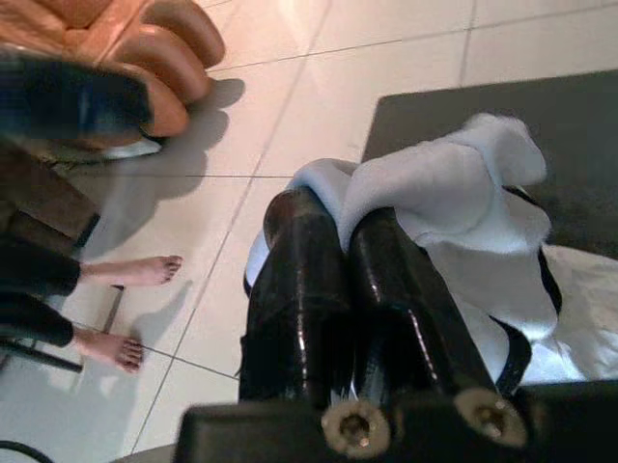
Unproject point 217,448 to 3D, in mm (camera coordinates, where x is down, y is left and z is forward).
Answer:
(35, 15, 61)

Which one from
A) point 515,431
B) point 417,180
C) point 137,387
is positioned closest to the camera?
point 515,431

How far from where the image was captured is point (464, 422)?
0.062 meters

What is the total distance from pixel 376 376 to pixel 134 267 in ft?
3.328

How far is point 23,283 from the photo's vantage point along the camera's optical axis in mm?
875

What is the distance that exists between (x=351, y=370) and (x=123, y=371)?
1141 millimetres

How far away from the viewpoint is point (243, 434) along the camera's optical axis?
63mm

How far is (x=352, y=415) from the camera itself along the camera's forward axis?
63mm

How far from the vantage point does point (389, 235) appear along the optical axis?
67 mm

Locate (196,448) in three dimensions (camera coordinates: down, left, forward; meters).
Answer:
(0.035, 0.018, 0.061)

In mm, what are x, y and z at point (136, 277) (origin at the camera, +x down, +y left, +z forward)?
(131, 438, 974)

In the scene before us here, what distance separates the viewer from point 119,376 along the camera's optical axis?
40.21 inches

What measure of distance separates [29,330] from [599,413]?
1125 millimetres

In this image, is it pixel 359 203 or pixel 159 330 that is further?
pixel 159 330

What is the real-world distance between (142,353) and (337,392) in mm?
1107

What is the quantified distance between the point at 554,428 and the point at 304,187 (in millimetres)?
64

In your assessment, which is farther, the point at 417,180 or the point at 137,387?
the point at 137,387

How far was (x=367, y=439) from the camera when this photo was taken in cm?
6.2

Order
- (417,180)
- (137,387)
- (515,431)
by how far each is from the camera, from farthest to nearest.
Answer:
(137,387) > (417,180) > (515,431)

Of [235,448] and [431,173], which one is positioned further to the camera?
[431,173]

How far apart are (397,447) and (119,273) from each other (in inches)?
40.59

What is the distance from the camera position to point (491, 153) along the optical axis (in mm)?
107

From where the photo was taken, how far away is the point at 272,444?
6.2 cm
